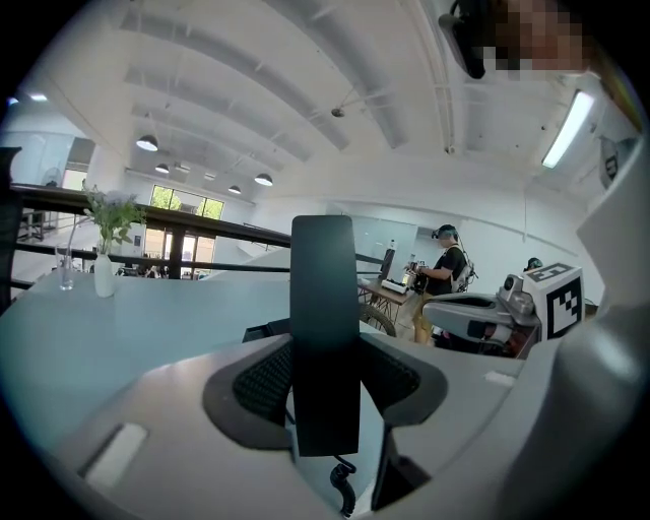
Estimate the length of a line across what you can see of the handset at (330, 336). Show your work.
Physical size ≈ 4.3 cm
Endpoints: (291, 336), (359, 336)
Size in the image = 359 - 291 = 68 px
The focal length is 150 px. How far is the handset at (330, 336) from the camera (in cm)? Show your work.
Distance from the camera = focal length · physical size / size in the image = 150 · 4.3 / 68 = 9.5 cm
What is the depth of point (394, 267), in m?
4.370
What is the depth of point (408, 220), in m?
4.125
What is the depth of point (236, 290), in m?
0.599
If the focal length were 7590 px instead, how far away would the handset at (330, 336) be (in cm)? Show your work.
Distance from the camera = focal length · physical size / size in the image = 7590 · 4.3 / 68 = 480.0 cm
